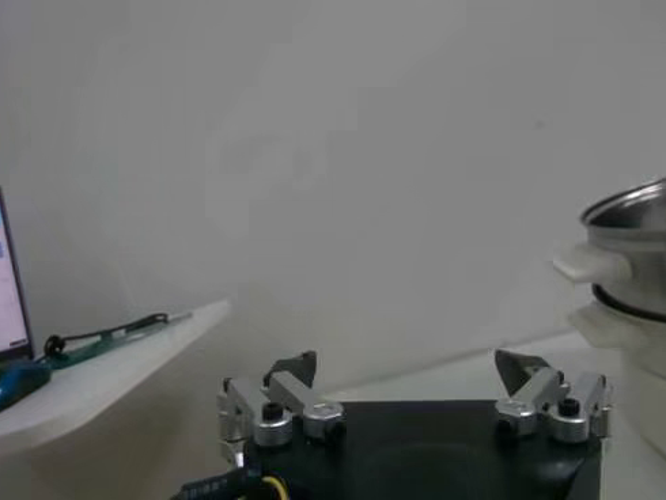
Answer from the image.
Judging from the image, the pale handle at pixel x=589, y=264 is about 6.6 cm long.
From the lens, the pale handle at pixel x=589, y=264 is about 37.0 cm away.
